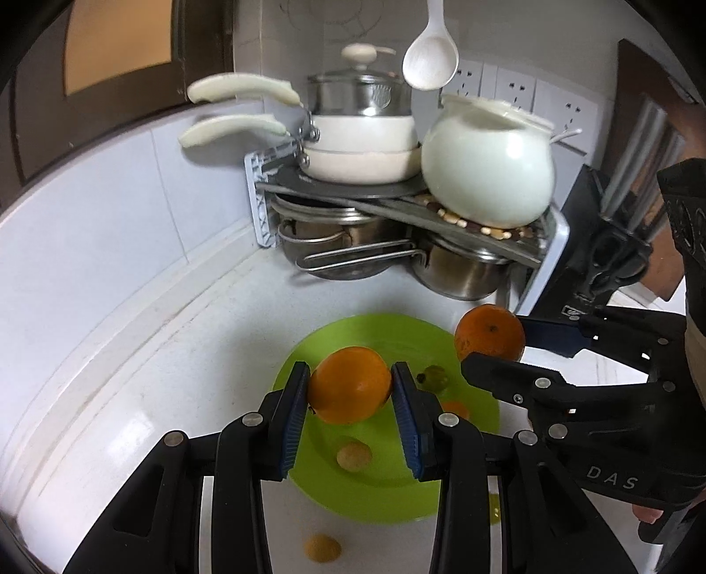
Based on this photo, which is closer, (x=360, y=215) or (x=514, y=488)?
(x=514, y=488)

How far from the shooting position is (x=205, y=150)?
0.28 meters

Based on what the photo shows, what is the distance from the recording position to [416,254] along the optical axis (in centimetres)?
36.4

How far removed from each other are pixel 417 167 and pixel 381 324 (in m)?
0.20

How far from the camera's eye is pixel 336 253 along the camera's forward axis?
0.32m

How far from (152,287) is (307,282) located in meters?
0.22

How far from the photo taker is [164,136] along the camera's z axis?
0.729 feet

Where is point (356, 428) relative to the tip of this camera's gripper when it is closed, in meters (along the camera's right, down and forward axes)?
(0.006, 0.083, 0.101)

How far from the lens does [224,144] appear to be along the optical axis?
0.30 meters

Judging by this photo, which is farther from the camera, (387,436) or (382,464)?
(387,436)

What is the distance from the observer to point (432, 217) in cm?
27.0

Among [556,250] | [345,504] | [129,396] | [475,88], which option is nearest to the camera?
[345,504]

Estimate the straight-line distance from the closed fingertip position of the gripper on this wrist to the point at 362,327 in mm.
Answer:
174

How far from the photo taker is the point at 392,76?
9.90 inches

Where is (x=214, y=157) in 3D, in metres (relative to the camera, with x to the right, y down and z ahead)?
(-0.186, -0.195, 0.301)

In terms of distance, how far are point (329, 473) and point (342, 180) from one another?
30.9 cm

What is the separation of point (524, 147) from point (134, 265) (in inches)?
17.41

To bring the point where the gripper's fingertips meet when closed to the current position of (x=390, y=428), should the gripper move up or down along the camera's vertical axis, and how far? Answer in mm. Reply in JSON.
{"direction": "down", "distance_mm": 85}

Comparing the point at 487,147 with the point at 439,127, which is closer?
the point at 487,147

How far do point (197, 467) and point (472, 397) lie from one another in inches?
9.94

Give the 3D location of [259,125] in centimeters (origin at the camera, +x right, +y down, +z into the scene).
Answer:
(-10.6, -20.5, 25.8)

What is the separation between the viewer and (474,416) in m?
0.23

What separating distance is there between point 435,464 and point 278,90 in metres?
0.34

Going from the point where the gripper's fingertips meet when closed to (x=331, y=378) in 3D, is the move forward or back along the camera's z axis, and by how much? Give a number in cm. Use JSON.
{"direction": "back", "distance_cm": 2.6}

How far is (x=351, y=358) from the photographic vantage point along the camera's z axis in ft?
0.36

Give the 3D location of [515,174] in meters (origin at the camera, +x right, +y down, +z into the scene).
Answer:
(0.148, -0.113, 0.192)

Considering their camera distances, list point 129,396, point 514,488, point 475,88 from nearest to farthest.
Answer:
point 514,488
point 129,396
point 475,88
